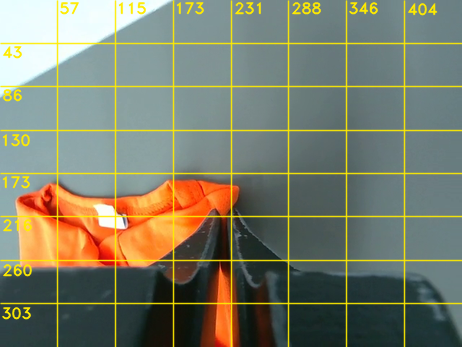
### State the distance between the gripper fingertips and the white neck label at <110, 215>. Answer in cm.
9.0 cm.

